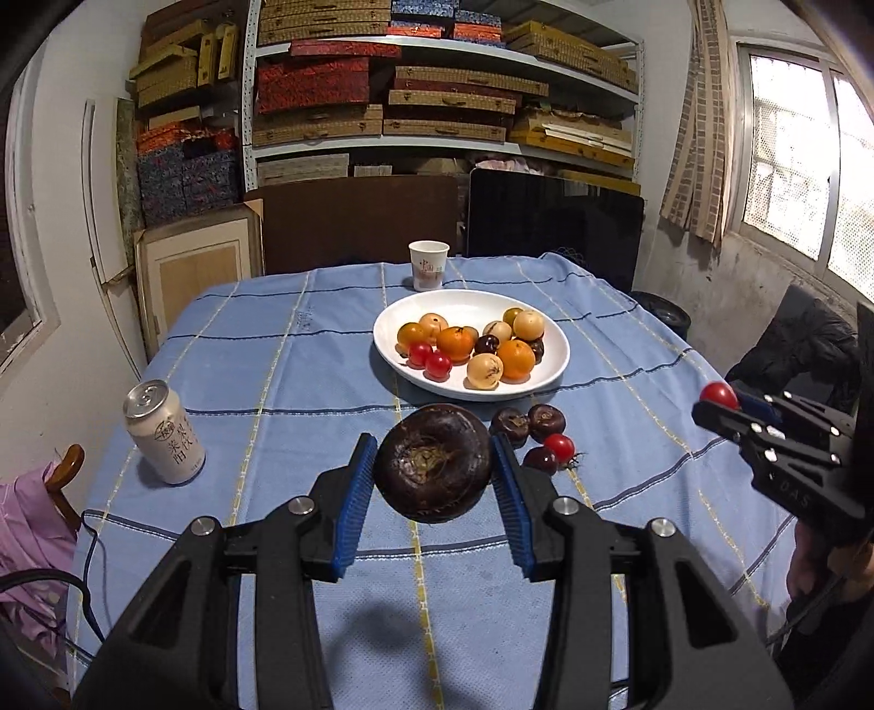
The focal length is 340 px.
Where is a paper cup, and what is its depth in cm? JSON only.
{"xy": [426, 255], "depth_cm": 56.2}
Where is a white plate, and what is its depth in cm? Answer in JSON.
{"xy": [462, 306], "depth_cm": 52.6}
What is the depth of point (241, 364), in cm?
40.4
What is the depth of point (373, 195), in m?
1.241
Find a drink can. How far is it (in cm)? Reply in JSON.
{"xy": [159, 427], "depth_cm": 21.2}
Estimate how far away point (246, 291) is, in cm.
59.5
